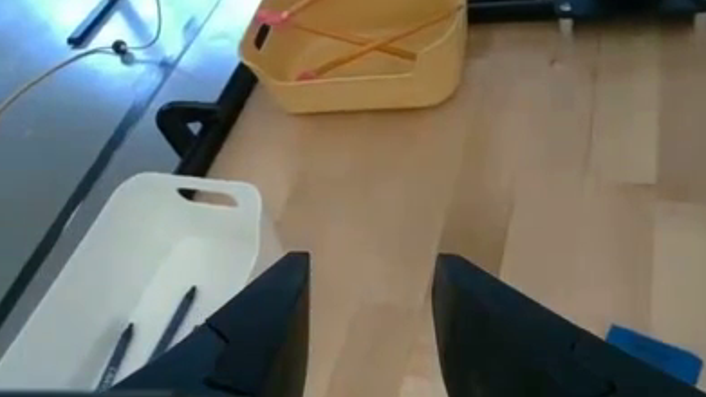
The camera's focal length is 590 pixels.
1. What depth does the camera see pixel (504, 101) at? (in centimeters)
51.0 centimeters
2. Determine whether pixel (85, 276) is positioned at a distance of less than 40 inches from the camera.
yes
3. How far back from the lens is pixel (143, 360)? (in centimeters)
44.5 centimeters
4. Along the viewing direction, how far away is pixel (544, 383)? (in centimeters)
6.6 centimeters
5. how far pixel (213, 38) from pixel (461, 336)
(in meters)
2.360 meters
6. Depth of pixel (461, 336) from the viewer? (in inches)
3.6 inches
